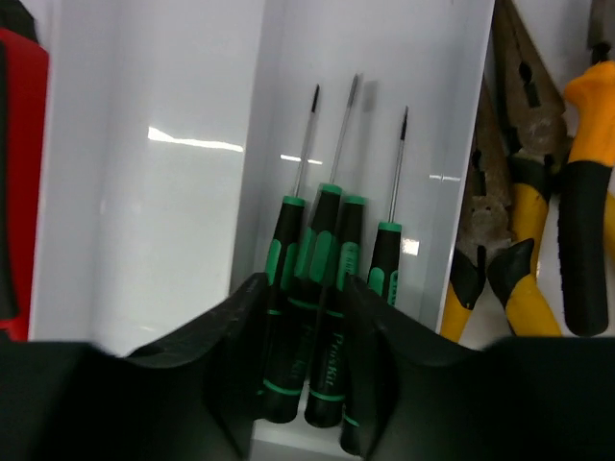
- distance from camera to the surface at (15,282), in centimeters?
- around 15.4 cm
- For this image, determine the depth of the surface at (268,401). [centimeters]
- around 15.0 cm
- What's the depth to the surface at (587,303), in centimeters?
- around 12.9 cm
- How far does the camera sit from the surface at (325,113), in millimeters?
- around 164 mm
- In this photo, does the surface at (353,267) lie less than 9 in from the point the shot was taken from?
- yes
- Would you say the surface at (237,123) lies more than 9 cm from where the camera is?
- yes
